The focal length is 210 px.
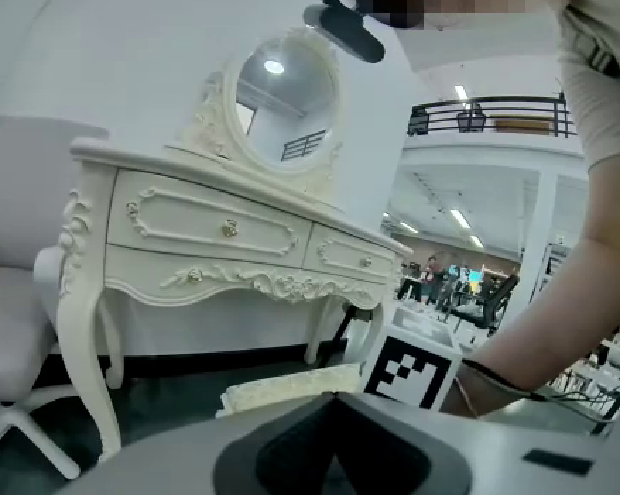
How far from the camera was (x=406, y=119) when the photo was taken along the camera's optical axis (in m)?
1.314

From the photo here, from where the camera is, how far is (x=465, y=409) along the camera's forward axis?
0.132 meters

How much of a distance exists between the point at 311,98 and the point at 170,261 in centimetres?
95.1

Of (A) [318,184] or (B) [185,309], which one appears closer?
(B) [185,309]

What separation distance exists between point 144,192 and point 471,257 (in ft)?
21.204

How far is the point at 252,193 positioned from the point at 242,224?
0.063m

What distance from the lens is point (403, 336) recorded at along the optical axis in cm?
13.5

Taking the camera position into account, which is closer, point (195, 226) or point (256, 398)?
point (256, 398)

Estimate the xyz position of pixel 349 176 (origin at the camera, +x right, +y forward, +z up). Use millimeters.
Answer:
(198, 1084, 369)

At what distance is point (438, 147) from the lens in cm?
285.2

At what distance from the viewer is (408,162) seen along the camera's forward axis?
3.258 m

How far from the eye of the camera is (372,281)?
691 millimetres

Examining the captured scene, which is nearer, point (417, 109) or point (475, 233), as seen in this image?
point (417, 109)

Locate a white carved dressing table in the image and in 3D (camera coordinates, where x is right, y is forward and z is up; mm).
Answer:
[230,229], at (-143, 381, 35)

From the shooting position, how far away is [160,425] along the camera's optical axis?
1.647 feet

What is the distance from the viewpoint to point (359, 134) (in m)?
1.074

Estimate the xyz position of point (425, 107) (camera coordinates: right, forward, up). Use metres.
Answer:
(1.965, 3.239, 2.583)

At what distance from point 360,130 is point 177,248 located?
3.558ft
